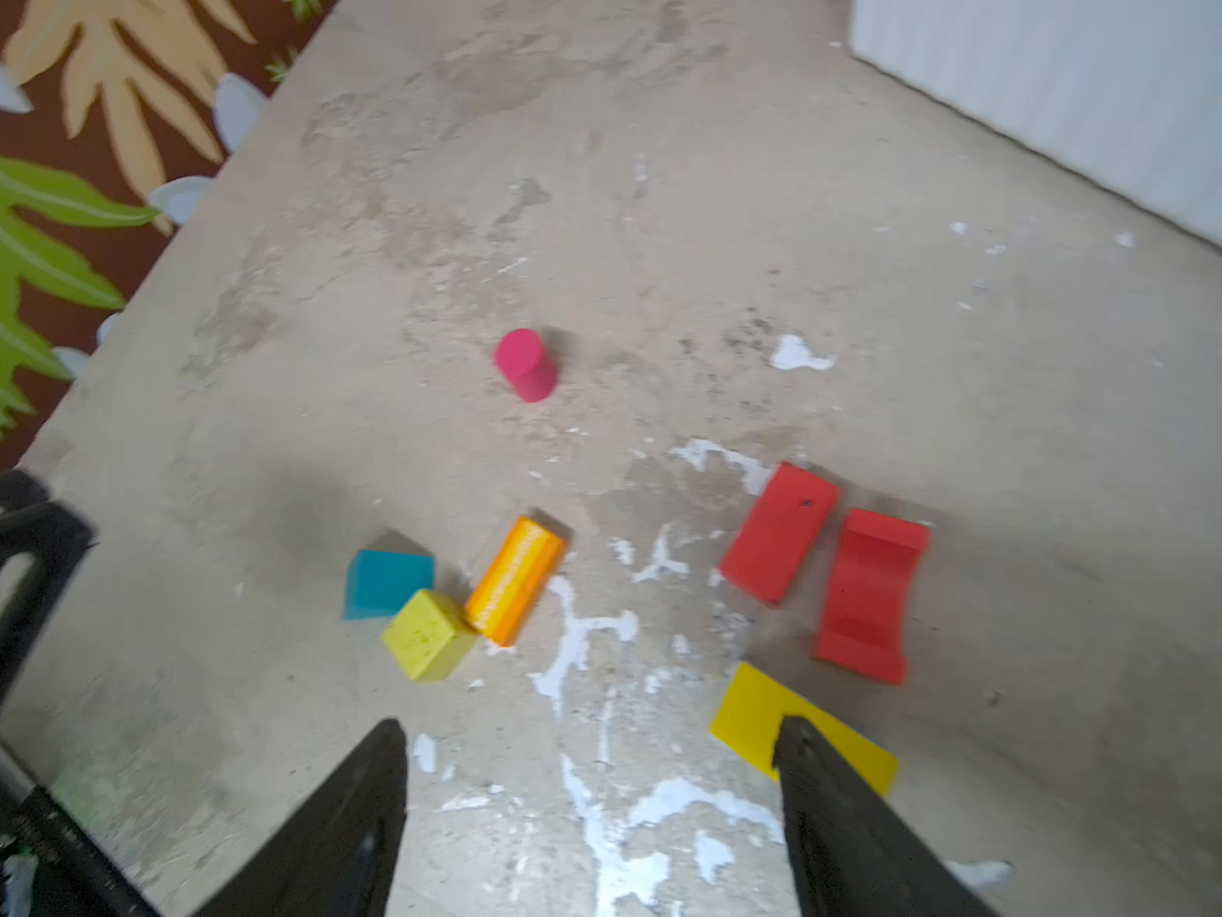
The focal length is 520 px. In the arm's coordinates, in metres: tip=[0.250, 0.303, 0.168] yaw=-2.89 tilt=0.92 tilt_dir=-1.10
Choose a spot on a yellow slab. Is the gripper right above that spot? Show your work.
Yellow slab: at (748, 711)
Where the gripper would land: (677, 720)
Offset right in the image ~ 0.031 m
Offset up in the image ~ 0.003 m
Image right, in the arm's axes = (cos(yaw), sin(yaw)) = (cos(-2.89), sin(-2.89)) = (-0.969, -0.249)
Image up, in the arm's axes = (-sin(yaw), cos(yaw)) = (0.249, -0.969)
Move = offset right * image right + offset up * image up = 0.031 * (-0.969, -0.249) + 0.003 * (0.249, -0.969) = (-0.029, -0.011) m
New position = tip + move = (0.250, 0.303) + (-0.029, -0.011) = (0.221, 0.292) m
Length of the move = sqrt((-0.029)**2 + (-0.011)**2) = 0.031 m
Lined up (within 0.02 m)? 0.031 >= 0.02, so no
